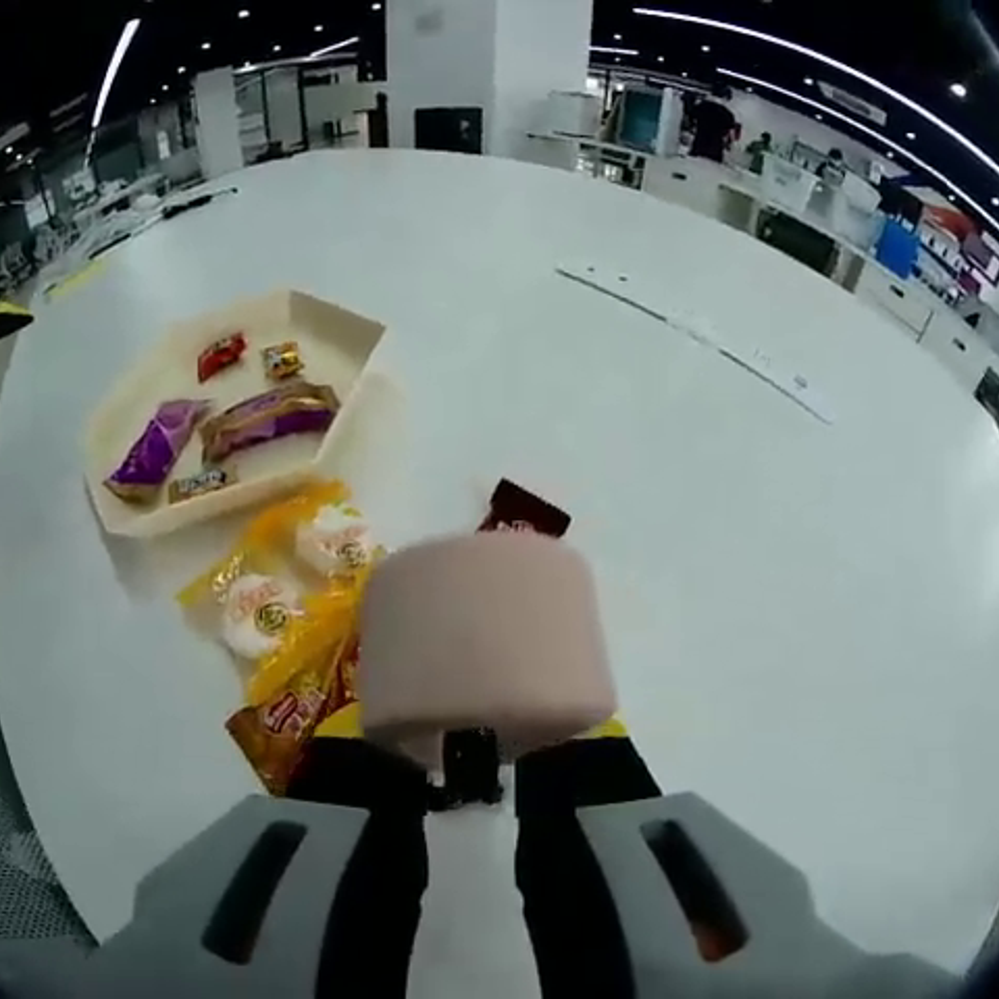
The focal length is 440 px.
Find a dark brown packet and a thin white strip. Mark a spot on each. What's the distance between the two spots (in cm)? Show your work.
Dark brown packet: pixel (525, 506), depth ≈ 19.8 cm
Thin white strip: pixel (700, 344), depth ≈ 32.2 cm
Offset in the image plane ≈ 21.7 cm
Depth offset = 32.2 - 19.8 = 12.4 cm
Total distance = √(offset in the image plane² + depth offset²) = √(21.7² + 12.4²) = 25.0 cm
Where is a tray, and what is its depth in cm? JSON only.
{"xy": [321, 329], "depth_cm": 28.0}
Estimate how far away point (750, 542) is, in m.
0.203
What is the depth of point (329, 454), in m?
0.217
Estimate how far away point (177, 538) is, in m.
0.193
